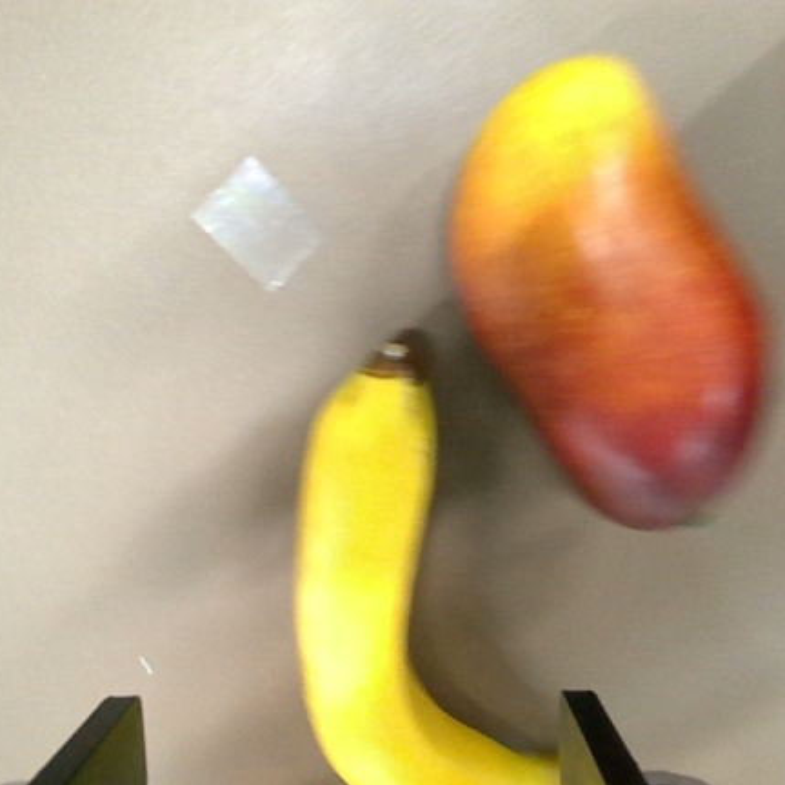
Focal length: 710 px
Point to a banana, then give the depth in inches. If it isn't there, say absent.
x=360, y=547, 7.7 inches
